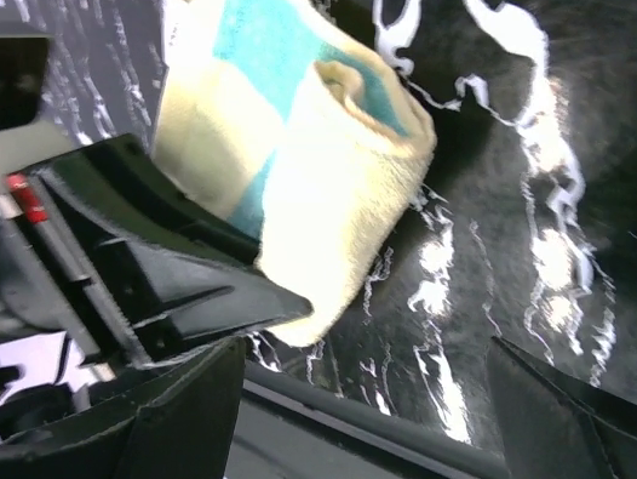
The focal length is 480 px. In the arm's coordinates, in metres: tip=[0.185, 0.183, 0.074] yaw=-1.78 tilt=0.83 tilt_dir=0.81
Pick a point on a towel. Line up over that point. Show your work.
Towel: at (260, 55)
Where the gripper would land: (472, 280)
Offset right in the picture ~ -0.101 m
Offset up in the picture ~ 0.082 m
Picture right, in the arm's axes = (cos(yaw), sin(yaw)) = (cos(-1.78), sin(-1.78)) = (-0.208, -0.978)
Picture up, in the arm's axes = (-sin(yaw), cos(yaw)) = (0.978, -0.208)
Move = offset right * picture right + offset up * picture up = -0.101 * (-0.208, -0.978) + 0.082 * (0.978, -0.208) = (0.101, 0.082) m
New position = tip + move = (0.185, 0.183) + (0.101, 0.082) = (0.286, 0.265) m
Distance to move = sqrt(0.101**2 + 0.082**2) = 0.130 m
Lined up before the move (within 0.02 m)? 0.130 >= 0.02, so no
